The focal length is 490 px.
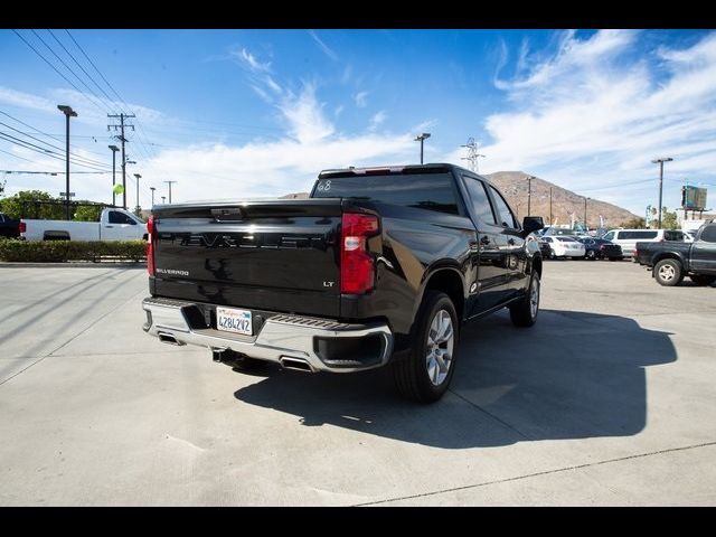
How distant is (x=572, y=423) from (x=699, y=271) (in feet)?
37.4

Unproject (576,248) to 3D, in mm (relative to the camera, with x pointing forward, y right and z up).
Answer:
(26516, 11878, 1063)

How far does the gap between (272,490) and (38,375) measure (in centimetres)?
312

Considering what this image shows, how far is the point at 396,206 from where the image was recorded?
3324 millimetres

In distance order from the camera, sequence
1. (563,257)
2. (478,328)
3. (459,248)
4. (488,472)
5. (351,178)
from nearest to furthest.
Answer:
(488,472) < (459,248) < (351,178) < (478,328) < (563,257)

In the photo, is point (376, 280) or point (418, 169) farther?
point (418, 169)

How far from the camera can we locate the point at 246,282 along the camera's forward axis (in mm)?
3350

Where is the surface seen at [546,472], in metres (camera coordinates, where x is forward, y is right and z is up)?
(2.73, 1.05, -1.14)

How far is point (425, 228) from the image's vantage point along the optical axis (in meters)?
3.64

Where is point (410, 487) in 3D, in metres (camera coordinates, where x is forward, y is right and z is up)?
(2.58, 0.27, -1.15)

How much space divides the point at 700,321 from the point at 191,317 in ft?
24.9

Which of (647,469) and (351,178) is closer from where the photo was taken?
(647,469)

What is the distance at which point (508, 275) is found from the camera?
5.59 metres

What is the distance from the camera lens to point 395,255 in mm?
3211

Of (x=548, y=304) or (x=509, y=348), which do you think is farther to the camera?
(x=548, y=304)

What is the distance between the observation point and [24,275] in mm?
13023

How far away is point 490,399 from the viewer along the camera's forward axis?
12.7ft

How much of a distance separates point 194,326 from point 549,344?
13.7 ft

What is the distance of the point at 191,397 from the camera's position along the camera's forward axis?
389 cm

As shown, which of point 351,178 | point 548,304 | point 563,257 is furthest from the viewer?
point 563,257

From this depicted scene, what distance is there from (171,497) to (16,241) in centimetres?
1779

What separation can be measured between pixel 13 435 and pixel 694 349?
21.6ft

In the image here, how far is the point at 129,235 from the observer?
20469 mm
